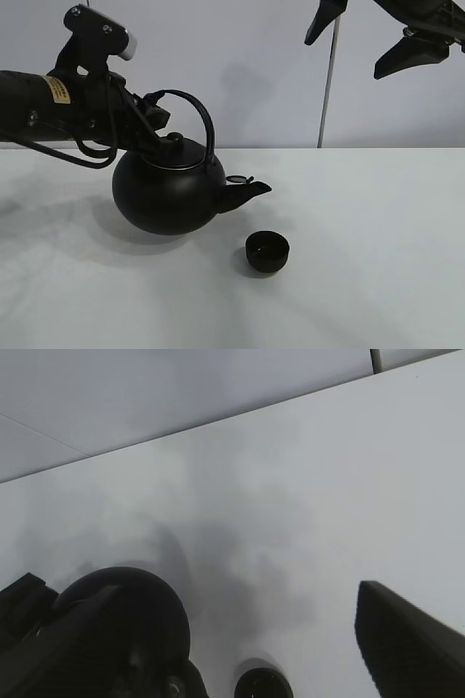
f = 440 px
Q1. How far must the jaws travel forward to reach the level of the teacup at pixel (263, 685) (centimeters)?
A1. 19.6 cm

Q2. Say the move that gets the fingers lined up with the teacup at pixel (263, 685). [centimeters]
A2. 2.4 cm to the right / 19.5 cm down

